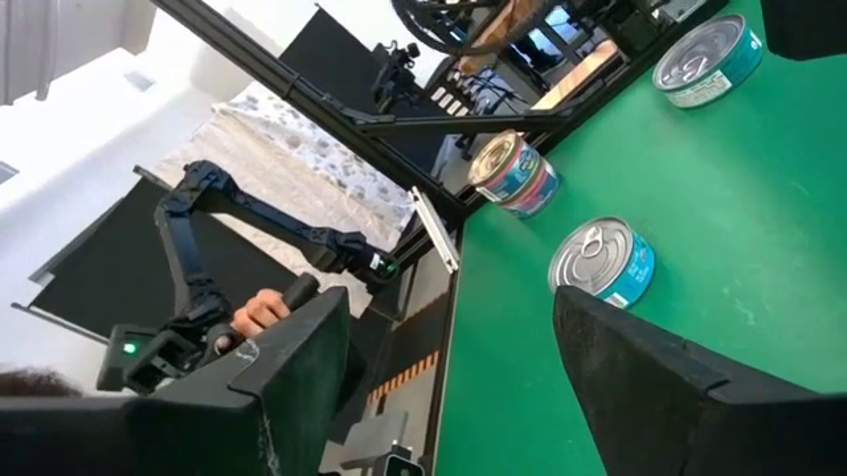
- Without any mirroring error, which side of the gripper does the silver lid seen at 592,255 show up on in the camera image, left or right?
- right
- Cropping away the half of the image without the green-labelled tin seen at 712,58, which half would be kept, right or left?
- right
